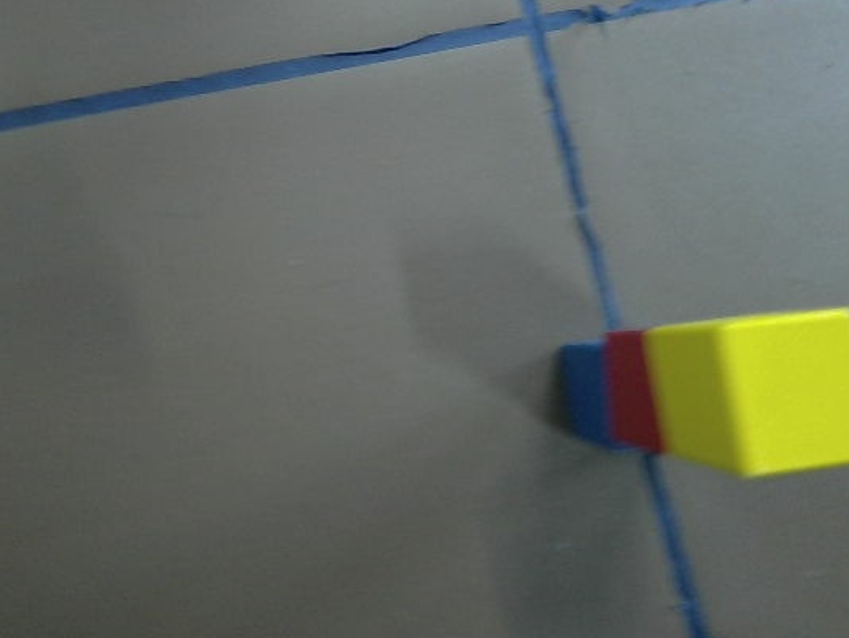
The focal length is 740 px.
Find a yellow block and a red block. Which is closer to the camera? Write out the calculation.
Yellow block: pixel (751, 389), depth ≈ 23.9 cm
Red block: pixel (635, 412), depth ≈ 30.9 cm
Depths: 23.9 < 30.9
Closer: yellow block
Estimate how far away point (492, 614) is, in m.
0.370
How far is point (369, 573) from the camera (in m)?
0.367
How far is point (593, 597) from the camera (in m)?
0.375
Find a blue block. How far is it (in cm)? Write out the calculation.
Pixel: (582, 360)
Endpoints: (579, 342), (595, 442)
Size in the image = sqrt((595 - 579)^2 + (442 - 342)^2) = 101 px
Physical size ≈ 5.1 cm
Distance from the camera = focal length * physical size / size in the image = 740 * 5.1 / 101 = 37.4 cm
